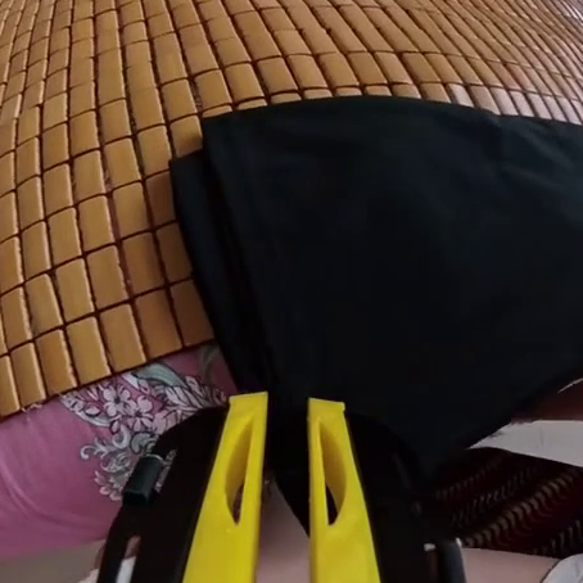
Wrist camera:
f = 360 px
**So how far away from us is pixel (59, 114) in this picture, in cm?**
About 31.1 centimeters from the camera.

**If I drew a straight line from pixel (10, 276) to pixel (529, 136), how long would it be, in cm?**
Around 50.6 centimeters, point to point.

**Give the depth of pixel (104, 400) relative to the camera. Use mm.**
249 millimeters, roughly.

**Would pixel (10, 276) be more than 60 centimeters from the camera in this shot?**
No.

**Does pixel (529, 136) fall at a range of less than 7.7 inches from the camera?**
No.

